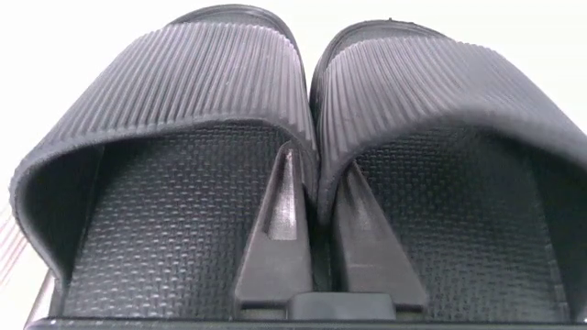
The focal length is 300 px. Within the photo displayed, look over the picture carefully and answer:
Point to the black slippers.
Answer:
(183, 101)

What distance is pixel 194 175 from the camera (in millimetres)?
127

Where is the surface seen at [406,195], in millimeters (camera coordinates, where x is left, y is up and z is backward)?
(-49, -13, -128)

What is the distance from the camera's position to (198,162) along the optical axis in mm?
131

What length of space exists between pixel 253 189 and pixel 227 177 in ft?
0.043

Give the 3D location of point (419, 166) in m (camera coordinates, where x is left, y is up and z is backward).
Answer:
(-0.057, -0.001, -0.134)

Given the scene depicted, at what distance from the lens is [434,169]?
0.438 feet

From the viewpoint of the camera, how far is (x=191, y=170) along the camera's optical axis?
12.8cm

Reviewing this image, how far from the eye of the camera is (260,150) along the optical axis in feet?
0.438

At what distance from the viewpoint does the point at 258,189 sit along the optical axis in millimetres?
125

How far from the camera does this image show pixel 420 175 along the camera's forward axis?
13.3 cm

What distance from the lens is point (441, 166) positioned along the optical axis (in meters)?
0.133
